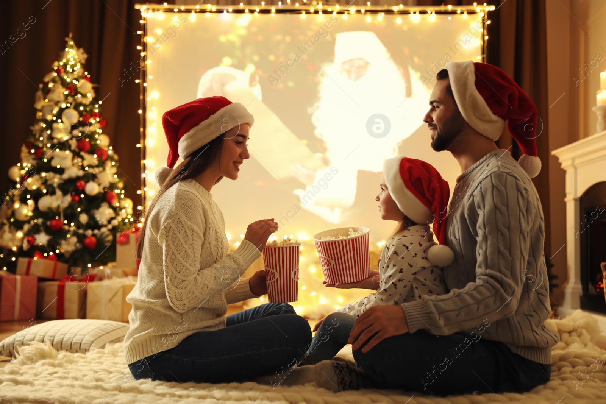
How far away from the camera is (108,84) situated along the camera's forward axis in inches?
180

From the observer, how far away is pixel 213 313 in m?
1.52

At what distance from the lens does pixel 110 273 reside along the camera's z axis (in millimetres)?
3451

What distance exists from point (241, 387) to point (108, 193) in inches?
116

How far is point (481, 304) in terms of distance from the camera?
46.5 inches

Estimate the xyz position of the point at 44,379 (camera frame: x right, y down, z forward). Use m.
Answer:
(-0.83, 0.57, 1.45)

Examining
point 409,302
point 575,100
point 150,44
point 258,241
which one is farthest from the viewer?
point 575,100

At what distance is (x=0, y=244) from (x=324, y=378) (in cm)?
352

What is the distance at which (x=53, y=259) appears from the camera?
3.54 metres

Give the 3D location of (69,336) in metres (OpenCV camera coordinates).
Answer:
(-1.04, 0.60, 2.01)

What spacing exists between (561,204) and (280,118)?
9.36 feet

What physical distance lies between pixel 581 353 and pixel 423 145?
2257 mm

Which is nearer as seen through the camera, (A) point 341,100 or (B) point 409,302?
(B) point 409,302

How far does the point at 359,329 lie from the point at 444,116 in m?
0.77

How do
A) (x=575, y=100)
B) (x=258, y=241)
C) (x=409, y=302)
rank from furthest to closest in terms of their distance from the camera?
1. (x=575, y=100)
2. (x=258, y=241)
3. (x=409, y=302)

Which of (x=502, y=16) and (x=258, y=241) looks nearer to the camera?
(x=258, y=241)

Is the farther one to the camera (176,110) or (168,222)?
(176,110)

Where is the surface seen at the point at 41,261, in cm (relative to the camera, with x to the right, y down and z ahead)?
(-199, 45, 341)

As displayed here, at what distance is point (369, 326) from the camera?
47.8 inches

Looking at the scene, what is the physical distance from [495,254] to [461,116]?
1.67ft

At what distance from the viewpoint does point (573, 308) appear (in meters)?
3.65

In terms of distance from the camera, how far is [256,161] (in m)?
3.65

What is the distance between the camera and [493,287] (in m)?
1.18
